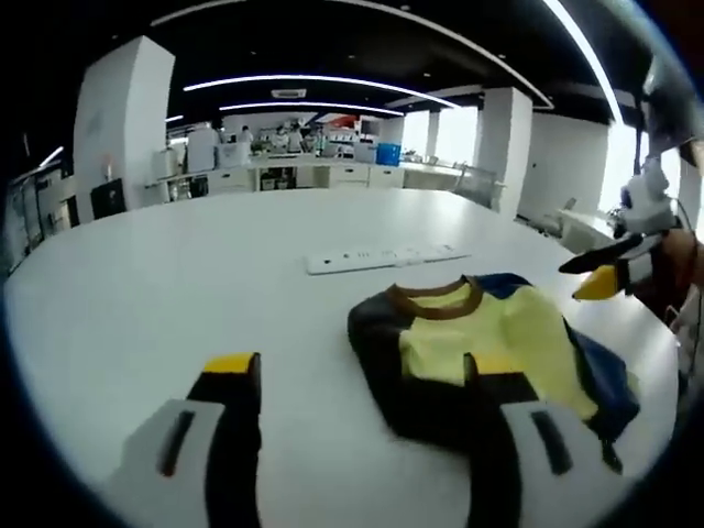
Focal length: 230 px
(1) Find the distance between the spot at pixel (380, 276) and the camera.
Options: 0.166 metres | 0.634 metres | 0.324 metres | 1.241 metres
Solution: 0.324 metres
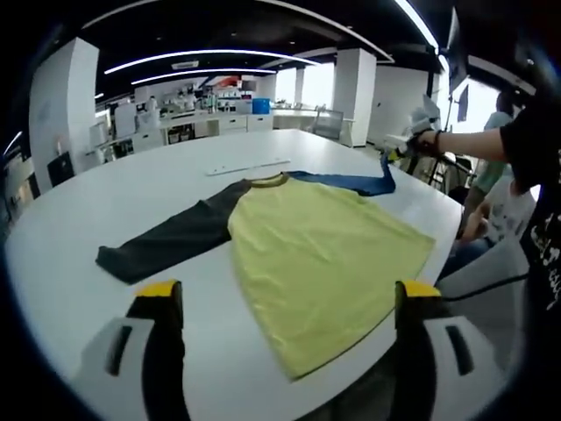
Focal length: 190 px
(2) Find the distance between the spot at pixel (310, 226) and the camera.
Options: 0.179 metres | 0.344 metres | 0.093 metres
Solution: 0.344 metres
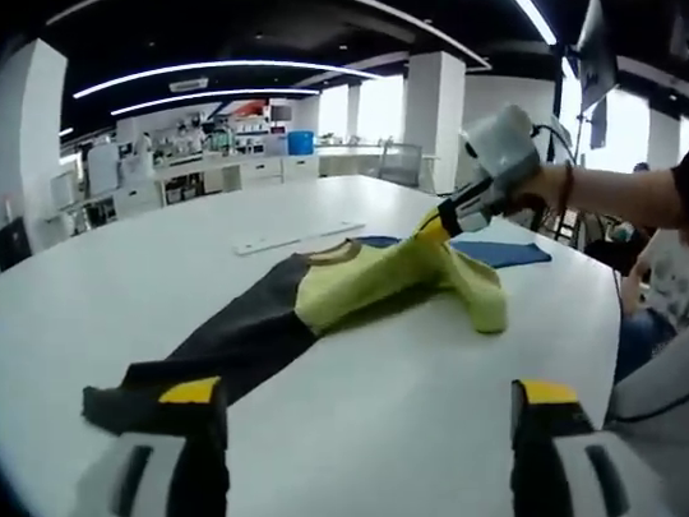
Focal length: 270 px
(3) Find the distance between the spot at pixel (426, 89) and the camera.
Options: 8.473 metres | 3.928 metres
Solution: 3.928 metres
